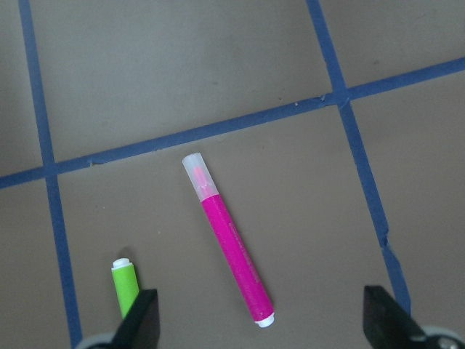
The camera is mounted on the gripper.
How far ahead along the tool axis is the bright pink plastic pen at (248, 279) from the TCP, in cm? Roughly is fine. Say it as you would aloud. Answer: eight centimetres
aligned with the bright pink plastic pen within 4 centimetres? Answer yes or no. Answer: yes
